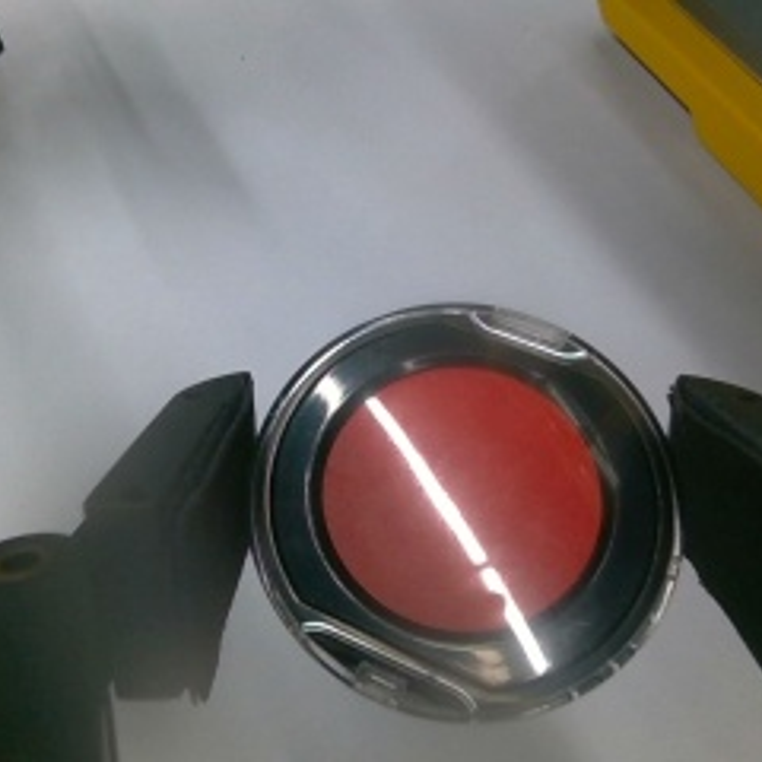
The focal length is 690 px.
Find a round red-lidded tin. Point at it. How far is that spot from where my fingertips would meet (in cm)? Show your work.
Where the fingertips would meet: at (453, 420), depth ≈ 11.2 cm
Round red-lidded tin: at (468, 534), depth ≈ 8.2 cm
Forward = object depth − fingertip depth = 8.2 − 11.2 = -3.0 cm
Right of the fingertips ≈ -0.1 cm
Down from the fingertips ≈ 1.2 cm
Straight-line distance = √(forward² + right² + down²) = √((-3.0)² + (-0.1)² + 1.2²) = 3.2 cm
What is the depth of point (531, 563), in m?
0.081
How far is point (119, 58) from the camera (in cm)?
30.5
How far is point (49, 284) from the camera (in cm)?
25.3
